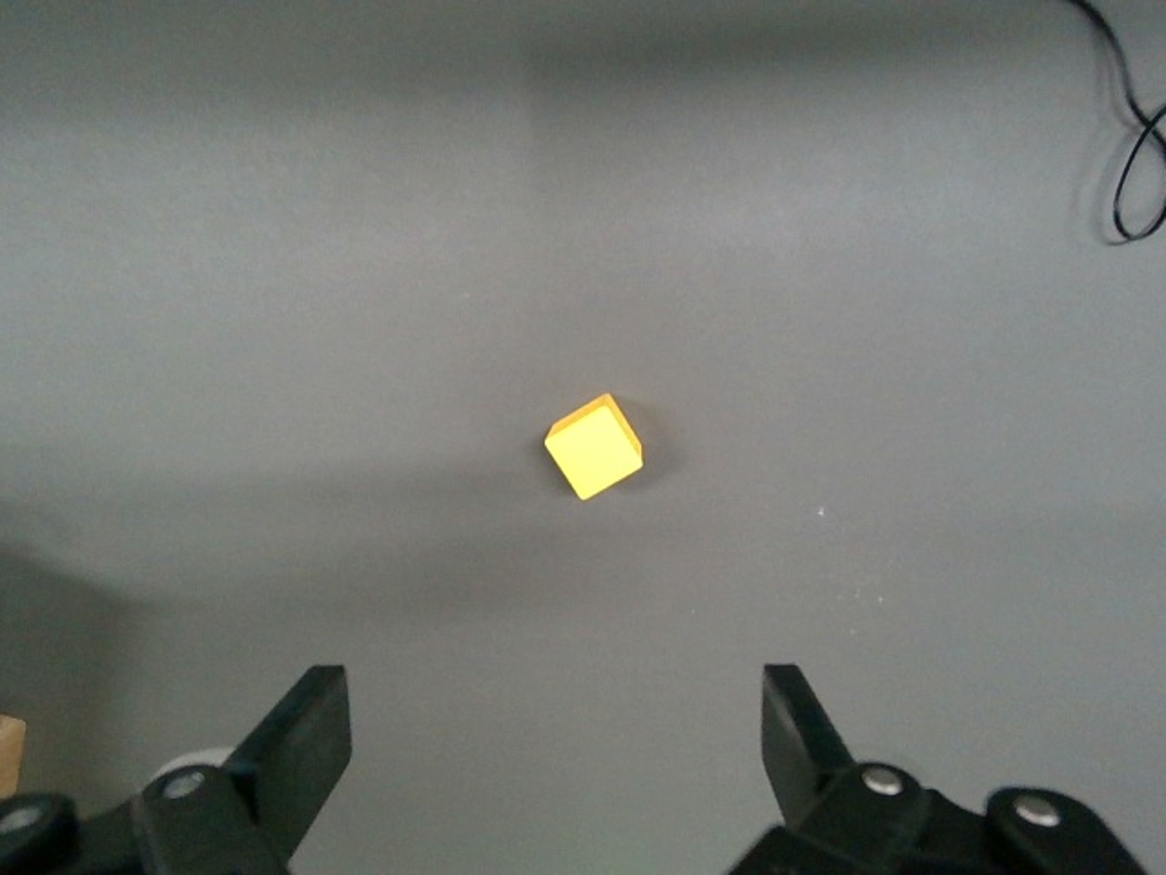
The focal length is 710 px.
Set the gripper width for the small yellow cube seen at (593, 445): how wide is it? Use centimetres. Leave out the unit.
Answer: 5.5
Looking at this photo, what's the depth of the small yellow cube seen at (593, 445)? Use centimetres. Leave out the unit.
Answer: 48.8
